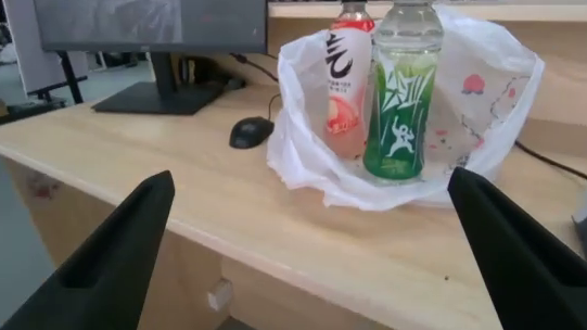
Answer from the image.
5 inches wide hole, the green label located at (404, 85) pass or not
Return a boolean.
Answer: True
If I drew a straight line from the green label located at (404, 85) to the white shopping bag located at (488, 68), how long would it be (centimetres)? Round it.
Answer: Close to 18 centimetres.
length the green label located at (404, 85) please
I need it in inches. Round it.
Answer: 5 inches end to end.
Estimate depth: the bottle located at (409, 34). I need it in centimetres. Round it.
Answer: Looks like 32 centimetres.
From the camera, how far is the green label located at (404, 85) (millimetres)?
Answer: Maybe 345 millimetres.
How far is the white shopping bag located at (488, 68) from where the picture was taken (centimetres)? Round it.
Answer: 44 centimetres.
